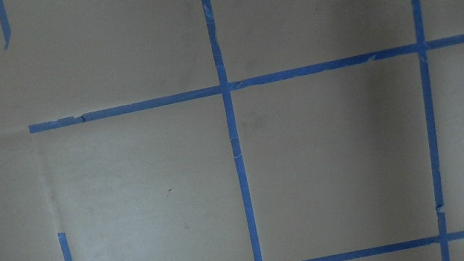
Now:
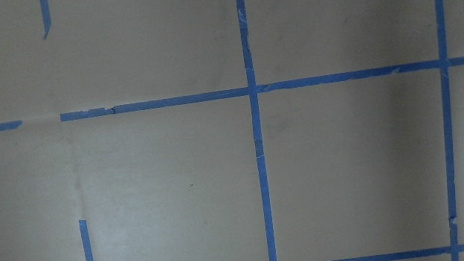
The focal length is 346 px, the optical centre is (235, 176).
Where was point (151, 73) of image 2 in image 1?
[118, 78]
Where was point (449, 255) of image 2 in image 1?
[438, 245]
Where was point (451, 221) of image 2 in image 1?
[439, 209]
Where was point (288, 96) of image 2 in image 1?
[262, 92]
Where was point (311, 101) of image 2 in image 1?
[287, 95]
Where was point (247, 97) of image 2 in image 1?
[220, 95]
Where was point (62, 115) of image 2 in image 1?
[31, 127]
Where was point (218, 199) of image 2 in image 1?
[198, 203]
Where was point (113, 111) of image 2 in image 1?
[83, 119]
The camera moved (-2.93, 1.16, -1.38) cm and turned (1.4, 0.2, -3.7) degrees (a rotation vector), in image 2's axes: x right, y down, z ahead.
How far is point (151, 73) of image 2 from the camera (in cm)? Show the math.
Match in image 1: (118, 78)
Lens distortion: small
Without the rotation = (118, 78) rotated by (-1.4, -0.2, 3.7) degrees = (124, 80)
Disparity in x = 124 - 151 = -27 px
Pixels from centre = 124 - 235 = -111 px
Depth = (focal length * move right - pixels from centre * move ahead) / disparity = (346 * (-2.93) - (-111) * (-1.38)) / (-27) = (-1013.78 - 153.18) / (-27) = -1166.96 / (-27) = 43.2 cm
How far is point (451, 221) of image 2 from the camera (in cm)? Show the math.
Match in image 1: (439, 209)
Lens distortion: small
Without the rotation = (439, 209) rotated by (-1.4, -0.2, 3.7) degrees = (435, 231)
Disparity in x = 435 - 451 = -16 px
Pixels from centre = 435 - 235 = 200 px
Depth = (focal length * move right - pixels from centre * move ahead) / disparity = (346 * (-2.93) - 200 * (-1.38)) / (-16) = (-1013.78 - (-276)) / (-16) = -737.78 / (-16) = 46.1 cm
